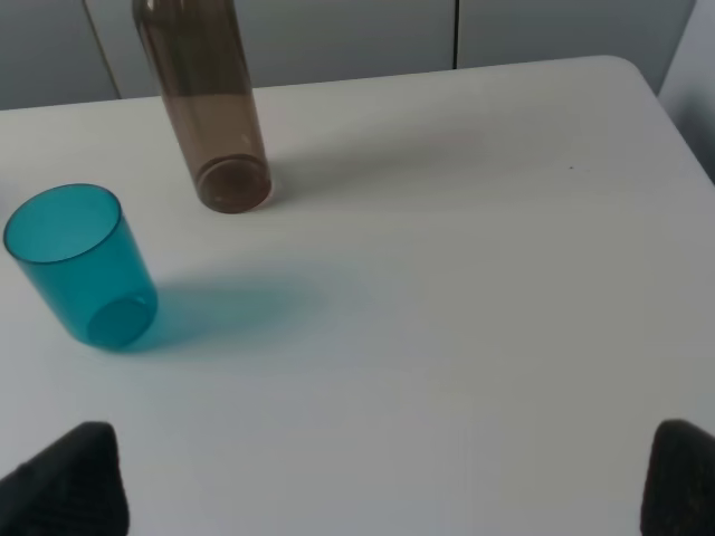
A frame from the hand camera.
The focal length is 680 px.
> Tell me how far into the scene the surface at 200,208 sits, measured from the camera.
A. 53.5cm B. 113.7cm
A
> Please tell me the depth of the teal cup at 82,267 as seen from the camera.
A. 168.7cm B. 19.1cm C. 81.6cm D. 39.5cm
D
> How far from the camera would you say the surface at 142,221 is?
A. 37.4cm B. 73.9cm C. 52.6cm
C
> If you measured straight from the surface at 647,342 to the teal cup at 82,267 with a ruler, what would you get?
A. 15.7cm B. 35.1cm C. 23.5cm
B
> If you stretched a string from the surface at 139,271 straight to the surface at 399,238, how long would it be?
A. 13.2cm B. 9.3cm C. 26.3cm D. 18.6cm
D
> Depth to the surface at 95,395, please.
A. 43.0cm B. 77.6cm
A
